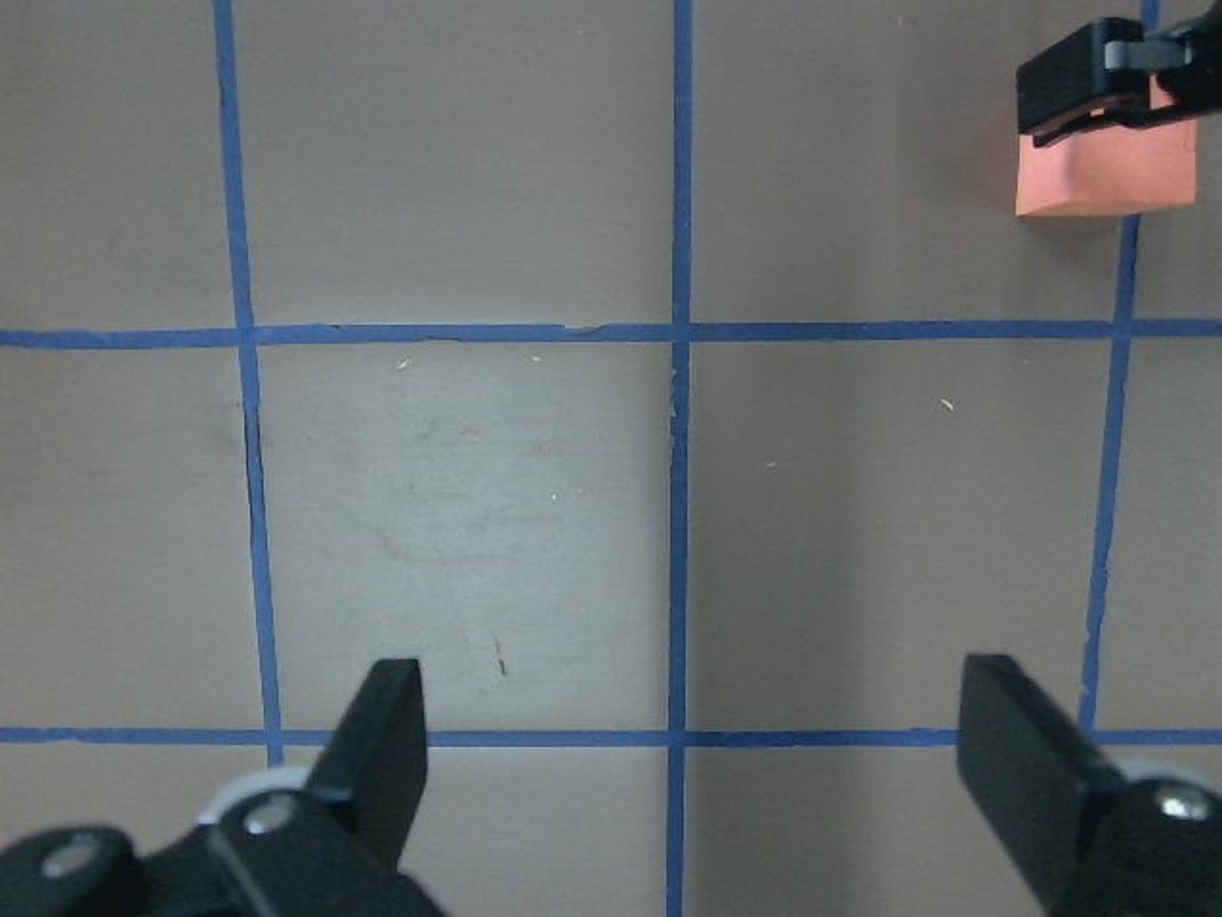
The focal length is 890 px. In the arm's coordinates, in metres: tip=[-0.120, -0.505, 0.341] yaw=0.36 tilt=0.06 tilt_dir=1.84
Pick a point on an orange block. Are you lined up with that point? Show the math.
Orange block: at (1114, 170)
Spot straight below the gripper: (658, 436)
Gap right in the image ≈ 0.211 m
Gap up in the image ≈ 0.130 m
Image right, in the arm's axes = (cos(yaw), sin(yaw)) = (cos(0.36), sin(0.36)) = (0.936, 0.352)
Image up, in the arm's axes = (-sin(yaw), cos(yaw)) = (-0.352, 0.936)
Move = gap right × image right + gap up × image up = 0.211 × (0.936, 0.352) + 0.130 × (-0.352, 0.936) = (0.152, 0.196) m
New position = tip + move = (-0.120, -0.505) + (0.152, 0.196) = (0.032, -0.309) m
Length of the move = √(0.152² + 0.196²) = 0.248 m
Lined up (within 0.02 m)? 0.248 ≥ 0.02, so no
